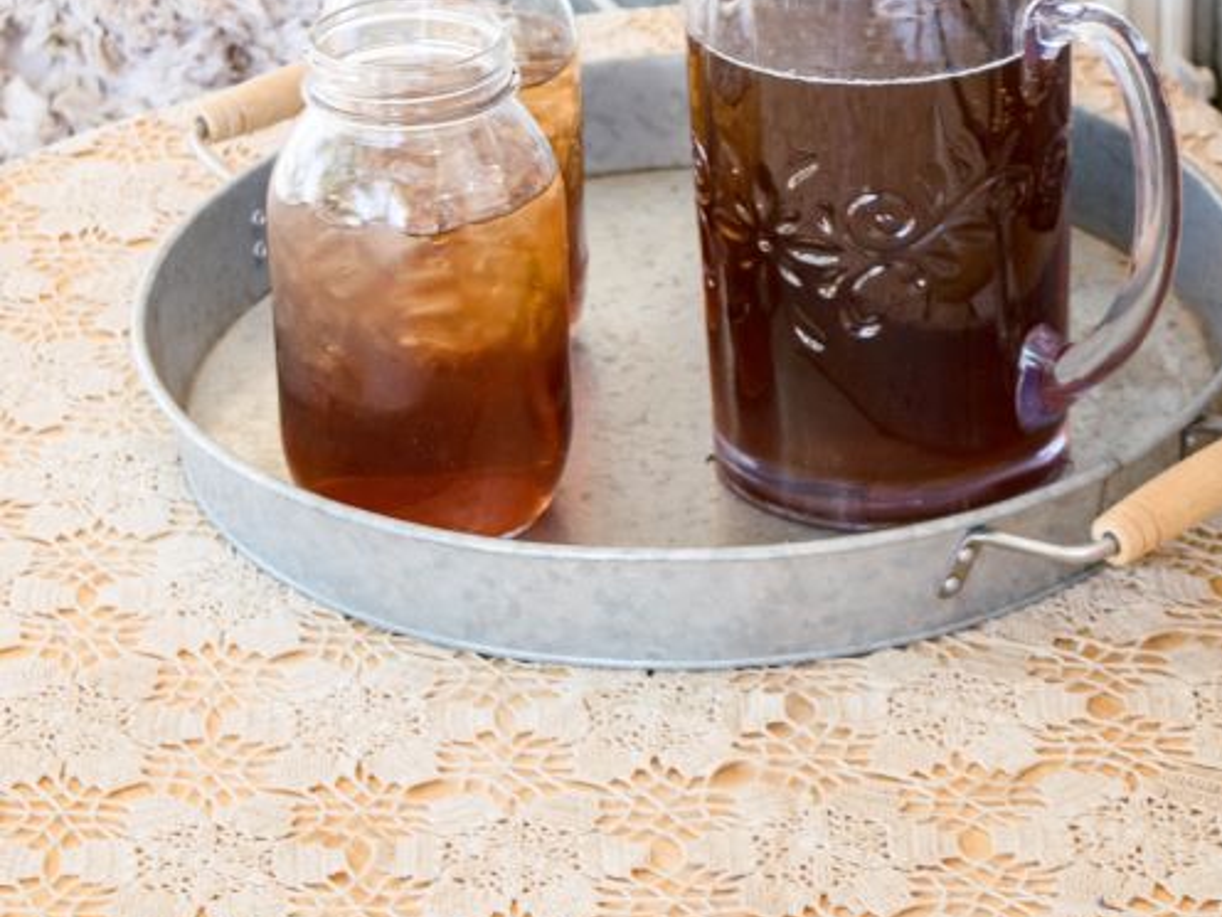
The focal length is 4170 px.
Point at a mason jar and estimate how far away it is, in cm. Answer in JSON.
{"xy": [420, 272], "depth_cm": 129.8}
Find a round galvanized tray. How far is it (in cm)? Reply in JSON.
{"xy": [656, 432], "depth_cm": 139.7}
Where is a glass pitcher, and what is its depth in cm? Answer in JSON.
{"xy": [900, 163], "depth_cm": 127.7}
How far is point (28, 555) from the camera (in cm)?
133.8
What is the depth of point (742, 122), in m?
1.298
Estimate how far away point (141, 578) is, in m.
1.324
